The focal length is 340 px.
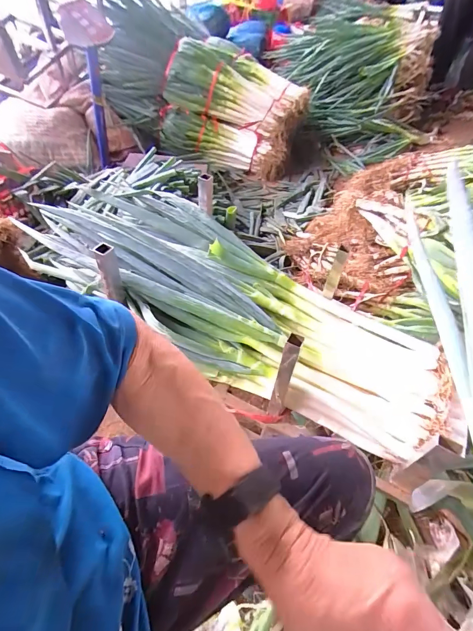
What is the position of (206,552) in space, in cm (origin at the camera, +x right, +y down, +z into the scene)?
(-3.1, 24.0, 34.3)

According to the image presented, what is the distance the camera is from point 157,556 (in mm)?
344

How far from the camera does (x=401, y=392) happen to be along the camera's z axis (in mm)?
677

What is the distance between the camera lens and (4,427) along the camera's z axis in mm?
207

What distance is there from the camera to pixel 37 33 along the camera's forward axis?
4.846ft

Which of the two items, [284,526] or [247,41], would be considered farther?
[247,41]

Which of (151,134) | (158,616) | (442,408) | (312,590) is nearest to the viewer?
(312,590)

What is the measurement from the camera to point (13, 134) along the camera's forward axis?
4.800 ft

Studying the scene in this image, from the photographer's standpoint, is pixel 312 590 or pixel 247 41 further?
pixel 247 41

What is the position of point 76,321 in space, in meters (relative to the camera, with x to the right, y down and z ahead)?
(-0.116, 0.004, 0.246)

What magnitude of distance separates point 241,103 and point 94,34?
1.957 feet

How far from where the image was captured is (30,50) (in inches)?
60.02

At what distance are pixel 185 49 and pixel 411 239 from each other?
47.00 inches

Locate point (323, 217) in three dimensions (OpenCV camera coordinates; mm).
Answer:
(347, -390, 1356)

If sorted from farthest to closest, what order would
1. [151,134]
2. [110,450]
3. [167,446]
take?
[151,134] > [110,450] > [167,446]

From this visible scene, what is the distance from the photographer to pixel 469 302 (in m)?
0.327

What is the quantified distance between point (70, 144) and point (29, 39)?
1.586 ft

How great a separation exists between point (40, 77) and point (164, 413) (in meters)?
1.896

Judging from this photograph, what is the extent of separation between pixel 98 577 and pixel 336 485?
0.795 feet

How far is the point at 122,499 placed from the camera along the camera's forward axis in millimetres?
368

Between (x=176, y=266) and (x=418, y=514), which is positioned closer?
(x=176, y=266)

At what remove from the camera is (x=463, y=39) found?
190.4cm

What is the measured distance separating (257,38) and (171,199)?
1905 mm
